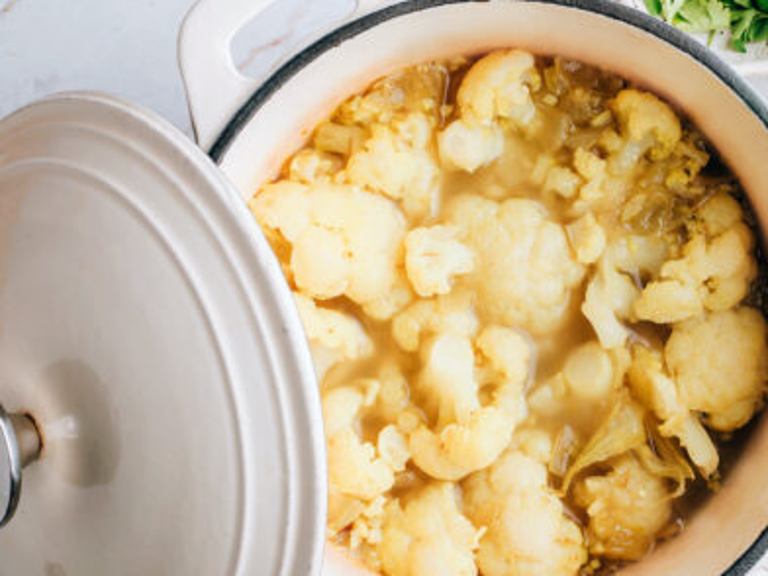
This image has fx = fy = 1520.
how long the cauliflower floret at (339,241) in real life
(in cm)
6.3
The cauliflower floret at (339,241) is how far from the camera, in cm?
52.4
